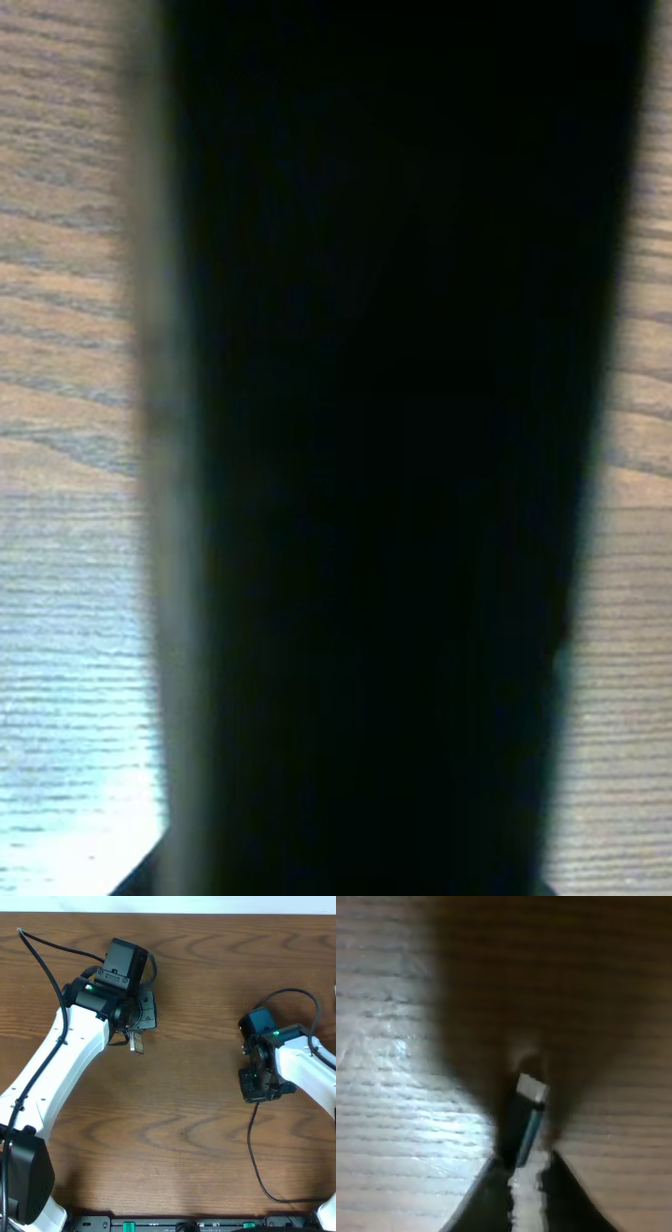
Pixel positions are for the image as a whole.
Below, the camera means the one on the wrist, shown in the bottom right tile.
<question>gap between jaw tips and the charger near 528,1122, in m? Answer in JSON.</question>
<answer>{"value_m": 0.020}</answer>
